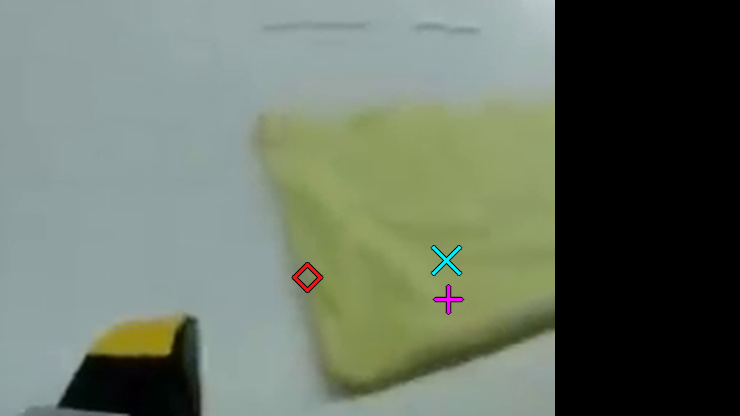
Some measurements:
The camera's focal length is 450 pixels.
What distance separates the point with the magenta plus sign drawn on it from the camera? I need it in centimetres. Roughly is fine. 24 cm.
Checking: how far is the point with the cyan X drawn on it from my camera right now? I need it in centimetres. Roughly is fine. 26 cm.
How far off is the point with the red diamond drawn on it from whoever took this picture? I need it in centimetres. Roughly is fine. 26 cm.
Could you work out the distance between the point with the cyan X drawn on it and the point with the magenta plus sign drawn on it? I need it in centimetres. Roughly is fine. 3 cm.
